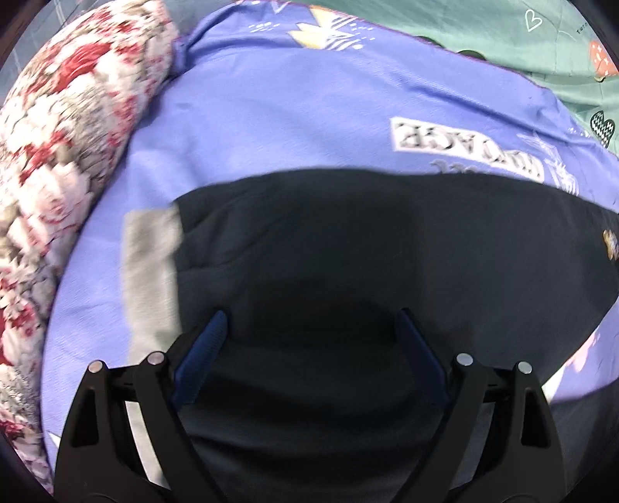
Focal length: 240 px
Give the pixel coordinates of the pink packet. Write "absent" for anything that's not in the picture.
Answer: absent
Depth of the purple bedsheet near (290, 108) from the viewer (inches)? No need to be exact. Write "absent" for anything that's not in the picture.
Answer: 7 inches.
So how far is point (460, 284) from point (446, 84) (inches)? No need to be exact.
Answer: 9 inches.
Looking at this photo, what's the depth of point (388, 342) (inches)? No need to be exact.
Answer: 4 inches.
